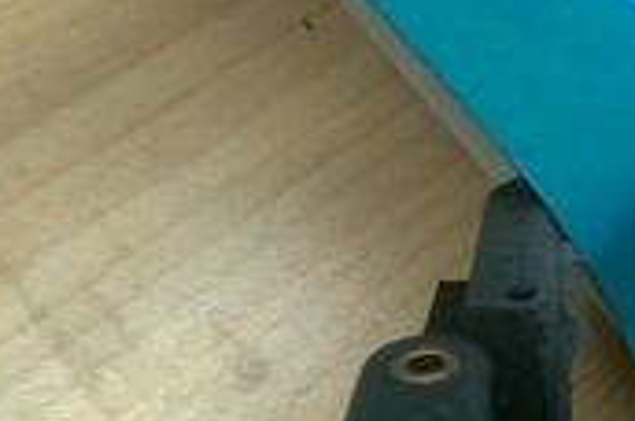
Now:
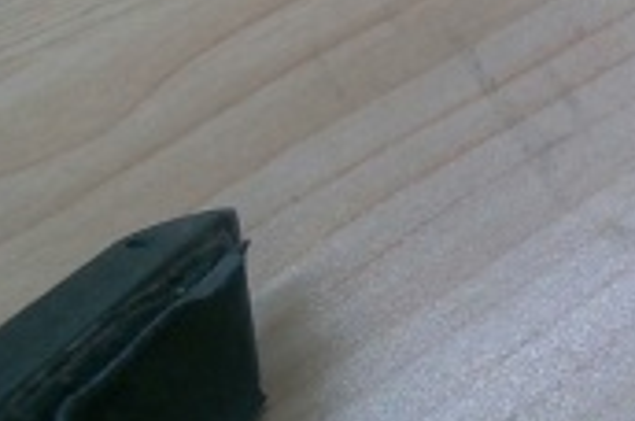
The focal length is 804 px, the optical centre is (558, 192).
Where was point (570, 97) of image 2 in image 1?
[115, 316]
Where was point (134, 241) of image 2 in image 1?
on the gripper
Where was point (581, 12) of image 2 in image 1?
[124, 231]
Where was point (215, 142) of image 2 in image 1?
out of view
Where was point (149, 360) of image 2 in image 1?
on the gripper
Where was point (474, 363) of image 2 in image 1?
out of view
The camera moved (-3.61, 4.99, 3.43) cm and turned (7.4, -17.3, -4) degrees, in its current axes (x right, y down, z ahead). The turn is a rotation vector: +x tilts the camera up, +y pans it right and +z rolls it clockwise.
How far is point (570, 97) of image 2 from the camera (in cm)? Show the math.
In image 1: (115, 316)
Lens distortion: small
Corrected for the turn = (115, 316) rotated by (-7.4, 17.3, 4) degrees = (377, 385)
Parallax in y = 385 − 97 = 288 px
Pixels from centre = 385 − 192 = 193 px
Depth = (focal length × move down − pixels from centre × move ahead) / parallax = (804 × 4.99 − 193 × 3.43) / 288 = (4011.96 − 661.99) / 288 = 3349.97 / 288 = 11.6 cm
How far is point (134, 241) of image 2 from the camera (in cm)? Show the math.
In image 1: it moves with the camera, so can't triangulate
Estimated depth ≈ 7.7 cm
